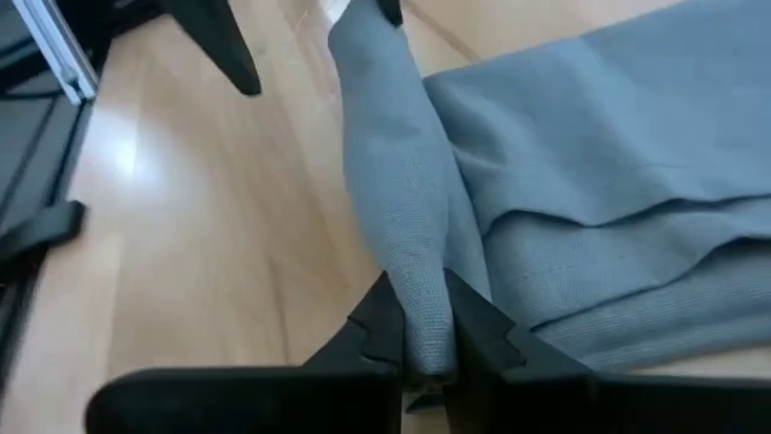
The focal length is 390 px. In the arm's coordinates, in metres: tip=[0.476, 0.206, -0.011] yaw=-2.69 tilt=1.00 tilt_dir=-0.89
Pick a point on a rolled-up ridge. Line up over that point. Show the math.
Rolled-up ridge: at (416, 306)
Spot straight below the gripper: (425, 285)
Error right in the picture ≈ 0.003 m
Error up in the picture ≈ -0.016 m
Picture right, in the arm's axes = (cos(yaw), sin(yaw)) = (cos(-2.69), sin(-2.69)) = (-0.900, -0.436)
Picture up, in the arm's axes = (-sin(yaw), cos(yaw)) = (0.436, -0.900)
Move = error right * picture right + error up * picture up = 0.003 * (-0.900, -0.436) + (-0.016) * (0.436, -0.900) = (-0.010, 0.013) m
Goal = tip + move = (0.476, 0.206) + (-0.010, 0.013) = (0.466, 0.219) m
Distance to move = sqrt((-0.010)^2 + 0.013^2) = 0.016 m
Lined up before the move (within 0.02 m)? 0.016 < 0.02, so yes
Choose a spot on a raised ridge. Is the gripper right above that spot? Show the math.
Raised ridge: at (392, 158)
Spot straight below the gripper: (425, 285)
Error right in the picture ≈ 0.000 m
Error up in the picture ≈ 0.025 m
Picture right, in the arm's axes = (cos(yaw), sin(yaw)) = (cos(-2.69), sin(-2.69)) = (-0.900, -0.436)
Picture up, in the arm's axes = (-sin(yaw), cos(yaw)) = (0.436, -0.900)
Move = error right * picture right + error up * picture up = 0.000 * (-0.900, -0.436) + 0.025 * (0.436, -0.900) = (0.011, -0.023) m
Goal = tip + move = (0.476, 0.206) + (0.011, -0.023) = (0.487, 0.183) m
Distance to move = sqrt(0.011^2 + (-0.023)^2) = 0.025 m
Lined up (within 0.02 m)? 0.025 >= 0.02, so no
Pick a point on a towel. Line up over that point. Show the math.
Towel: at (627, 145)
Spot straight below the gripper: (425, 285)
Error right in the picture ≈ 0.063 m
Error up in the picture ≈ 0.035 m
Picture right, in the arm's axes = (cos(yaw), sin(yaw)) = (cos(-2.69), sin(-2.69)) = (-0.900, -0.436)
Picture up, in the arm's axes = (-sin(yaw), cos(yaw)) = (0.436, -0.900)
Move = error right * picture right + error up * picture up = 0.063 * (-0.900, -0.436) + 0.035 * (0.436, -0.900) = (-0.041, -0.059) m
Goal = tip + move = (0.476, 0.206) + (-0.041, -0.059) = (0.435, 0.147) m
Distance to move = sqrt((-0.041)^2 + (-0.059)^2) = 0.072 m
Lined up before the move (within 0.02 m)? 0.072 >= 0.02, so no
